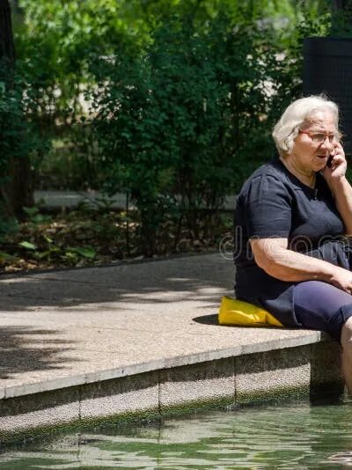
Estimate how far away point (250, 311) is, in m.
12.523
